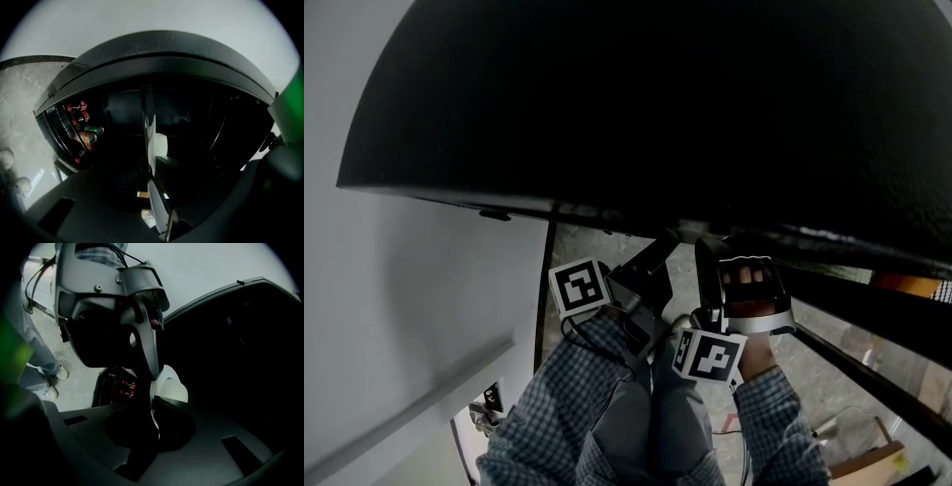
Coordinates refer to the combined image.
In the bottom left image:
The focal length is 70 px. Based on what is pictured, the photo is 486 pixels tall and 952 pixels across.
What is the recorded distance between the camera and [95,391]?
20.03 inches

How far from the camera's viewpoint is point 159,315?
100mm

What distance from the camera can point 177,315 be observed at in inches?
5.41

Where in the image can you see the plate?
(169, 385)

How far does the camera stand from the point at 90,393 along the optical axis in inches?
19.16
